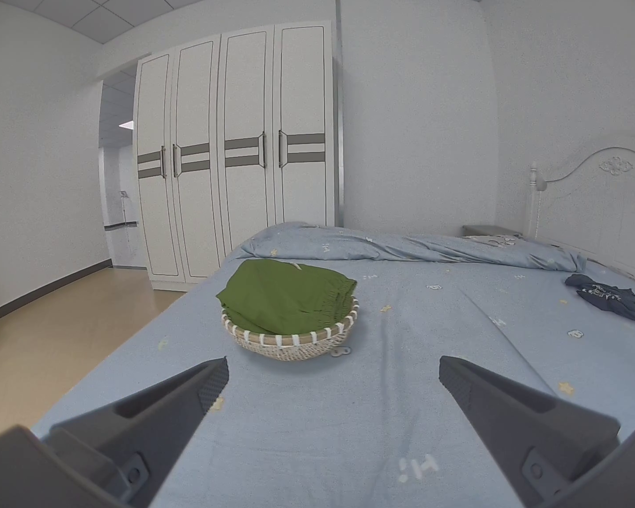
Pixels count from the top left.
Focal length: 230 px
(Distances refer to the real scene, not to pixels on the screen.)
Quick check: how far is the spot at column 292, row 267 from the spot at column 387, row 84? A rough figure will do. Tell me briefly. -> approx 77 inches
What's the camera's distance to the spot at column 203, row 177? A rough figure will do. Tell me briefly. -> 58 inches, roughly.
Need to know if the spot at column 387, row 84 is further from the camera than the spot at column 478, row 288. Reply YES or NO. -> YES
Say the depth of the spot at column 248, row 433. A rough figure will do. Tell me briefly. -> Close to 10 inches.
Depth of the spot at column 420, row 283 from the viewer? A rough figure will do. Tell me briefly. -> The depth is 29 inches.
